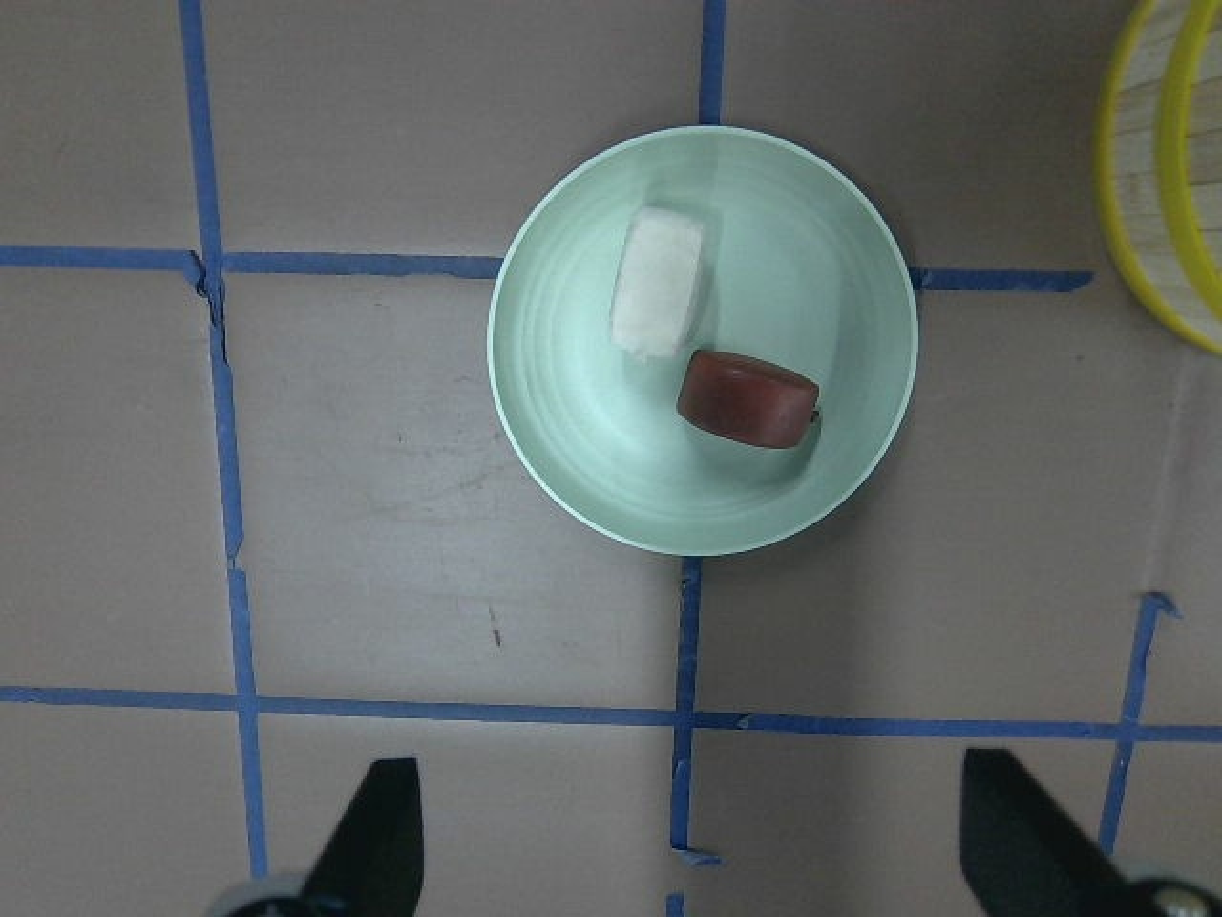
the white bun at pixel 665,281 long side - 2.6 inches
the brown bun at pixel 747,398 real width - 1.5 inches
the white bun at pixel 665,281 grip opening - 1.5 inches
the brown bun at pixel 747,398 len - 2.5 inches
